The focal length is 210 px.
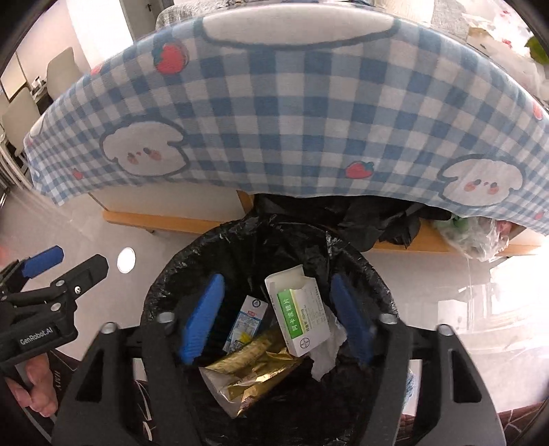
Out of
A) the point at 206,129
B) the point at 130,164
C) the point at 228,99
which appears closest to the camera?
the point at 228,99

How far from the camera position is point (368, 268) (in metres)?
0.201

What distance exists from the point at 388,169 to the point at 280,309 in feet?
0.645

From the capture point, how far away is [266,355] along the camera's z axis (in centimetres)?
24.5

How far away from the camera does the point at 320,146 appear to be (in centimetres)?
14.1

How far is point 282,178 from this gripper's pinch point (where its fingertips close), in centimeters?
8.9

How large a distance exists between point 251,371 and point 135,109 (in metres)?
0.288

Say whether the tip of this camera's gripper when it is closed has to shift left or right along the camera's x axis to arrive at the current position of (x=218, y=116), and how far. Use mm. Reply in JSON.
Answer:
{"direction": "left", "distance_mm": 43}

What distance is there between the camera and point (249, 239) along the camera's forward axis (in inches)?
9.29

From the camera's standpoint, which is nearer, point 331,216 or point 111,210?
point 331,216

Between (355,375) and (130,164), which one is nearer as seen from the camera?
(130,164)

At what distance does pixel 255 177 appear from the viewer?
0.600ft

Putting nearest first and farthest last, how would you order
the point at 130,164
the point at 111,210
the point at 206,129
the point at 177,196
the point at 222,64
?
the point at 222,64
the point at 206,129
the point at 130,164
the point at 177,196
the point at 111,210

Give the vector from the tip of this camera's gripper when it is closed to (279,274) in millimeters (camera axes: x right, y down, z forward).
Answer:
(-2, 29, 136)

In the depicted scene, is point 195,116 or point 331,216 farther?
point 331,216

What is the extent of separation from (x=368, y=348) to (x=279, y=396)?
307 millimetres

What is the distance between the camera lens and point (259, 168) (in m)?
0.171

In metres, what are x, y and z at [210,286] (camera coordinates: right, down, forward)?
(-0.036, 0.033, 0.103)

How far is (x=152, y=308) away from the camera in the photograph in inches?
7.69

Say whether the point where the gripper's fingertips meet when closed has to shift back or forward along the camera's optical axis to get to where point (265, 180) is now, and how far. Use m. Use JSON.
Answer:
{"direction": "forward", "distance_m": 0.055}

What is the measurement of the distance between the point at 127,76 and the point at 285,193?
0.569 ft

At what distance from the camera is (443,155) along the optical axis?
0.396 feet

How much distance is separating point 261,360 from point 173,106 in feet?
0.946

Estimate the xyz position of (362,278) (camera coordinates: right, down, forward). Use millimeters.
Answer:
(85, 57, 202)

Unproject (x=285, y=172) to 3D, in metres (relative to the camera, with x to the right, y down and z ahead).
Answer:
(0.005, -0.042, 0.170)

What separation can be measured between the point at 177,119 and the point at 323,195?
0.144 metres

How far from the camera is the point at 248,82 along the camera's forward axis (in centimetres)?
10.2
